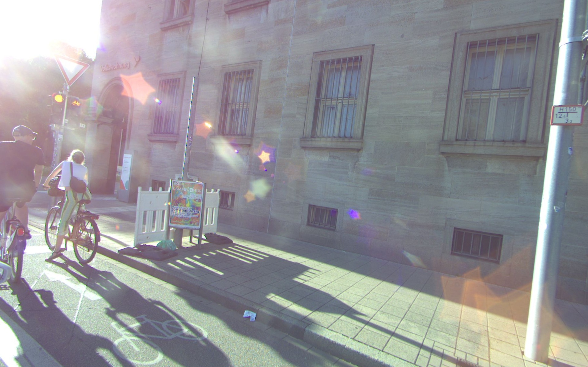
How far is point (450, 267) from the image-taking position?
6.01 metres

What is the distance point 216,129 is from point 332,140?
413 centimetres

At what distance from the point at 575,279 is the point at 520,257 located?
76cm

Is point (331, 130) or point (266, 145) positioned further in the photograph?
point (266, 145)

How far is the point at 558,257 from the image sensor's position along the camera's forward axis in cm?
304

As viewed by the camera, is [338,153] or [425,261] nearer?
[425,261]

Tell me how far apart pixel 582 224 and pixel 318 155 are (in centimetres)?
518

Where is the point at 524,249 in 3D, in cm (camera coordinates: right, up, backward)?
(414, -101, -546)

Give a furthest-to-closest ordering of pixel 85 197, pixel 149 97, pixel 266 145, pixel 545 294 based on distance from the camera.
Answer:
pixel 149 97, pixel 266 145, pixel 545 294, pixel 85 197

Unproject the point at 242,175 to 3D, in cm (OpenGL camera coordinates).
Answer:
(-156, 47, -895)

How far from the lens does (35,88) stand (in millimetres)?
34387

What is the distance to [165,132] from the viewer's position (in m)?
11.3

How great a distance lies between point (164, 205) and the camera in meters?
5.71

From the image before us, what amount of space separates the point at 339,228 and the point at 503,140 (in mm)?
3751

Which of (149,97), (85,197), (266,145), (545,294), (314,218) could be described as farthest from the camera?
(149,97)

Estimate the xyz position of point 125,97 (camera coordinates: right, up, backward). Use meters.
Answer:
(-8.25, 4.41, -14.67)

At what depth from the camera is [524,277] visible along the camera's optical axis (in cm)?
542

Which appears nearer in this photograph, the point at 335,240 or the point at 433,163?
the point at 433,163

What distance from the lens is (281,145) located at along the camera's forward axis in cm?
832

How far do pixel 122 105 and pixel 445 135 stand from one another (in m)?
14.4

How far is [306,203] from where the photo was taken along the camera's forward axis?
7835mm

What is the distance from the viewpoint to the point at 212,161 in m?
9.65

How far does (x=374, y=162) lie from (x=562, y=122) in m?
3.98
